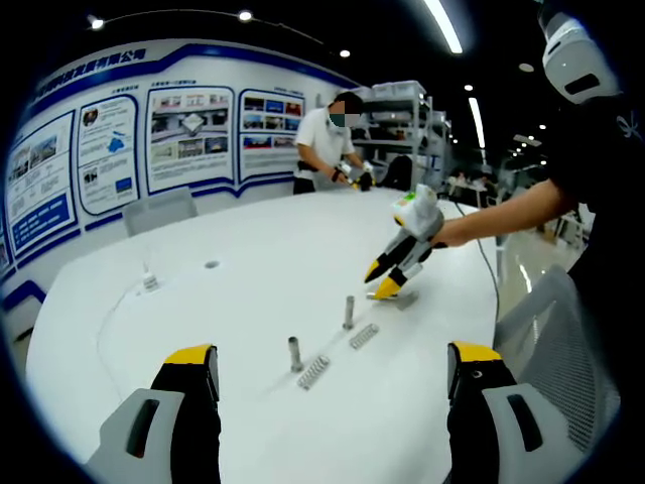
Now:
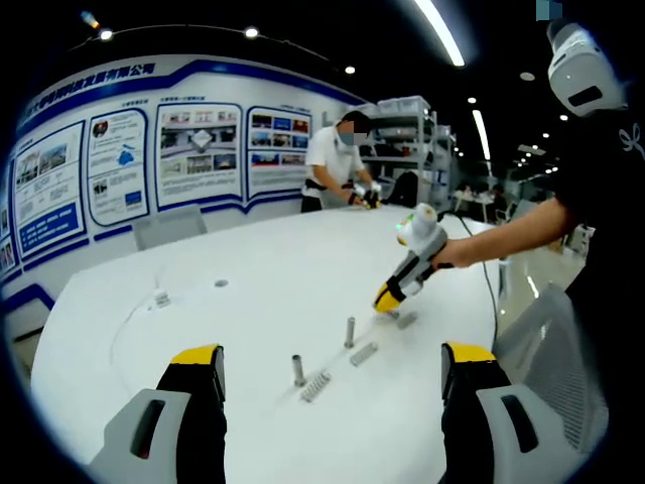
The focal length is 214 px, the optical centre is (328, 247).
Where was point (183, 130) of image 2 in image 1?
[174, 114]
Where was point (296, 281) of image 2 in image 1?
[290, 261]
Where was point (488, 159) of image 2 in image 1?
[482, 147]
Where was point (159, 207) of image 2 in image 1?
[150, 192]
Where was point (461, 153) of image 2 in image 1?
[455, 140]
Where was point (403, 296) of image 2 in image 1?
[404, 279]
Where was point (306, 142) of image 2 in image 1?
[298, 124]
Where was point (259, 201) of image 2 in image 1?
[251, 184]
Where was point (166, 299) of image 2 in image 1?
[155, 283]
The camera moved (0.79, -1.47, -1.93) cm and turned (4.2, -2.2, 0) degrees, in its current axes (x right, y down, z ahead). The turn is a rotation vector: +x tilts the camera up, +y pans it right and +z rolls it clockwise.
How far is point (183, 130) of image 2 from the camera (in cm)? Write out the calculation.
In image 1: (174, 114)
Lens distortion: too large to triangulate
Estimated depth ≈ 149.9 cm
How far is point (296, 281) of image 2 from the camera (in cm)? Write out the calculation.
In image 1: (290, 261)
Lens distortion: small
Without the rotation = (290, 261) rotated by (-4.2, 2.2, 0) degrees = (298, 277)
Parallax in y = 277 − 281 = -4 px, too small to triangulate
Estimated depth ≈ 54.2 cm
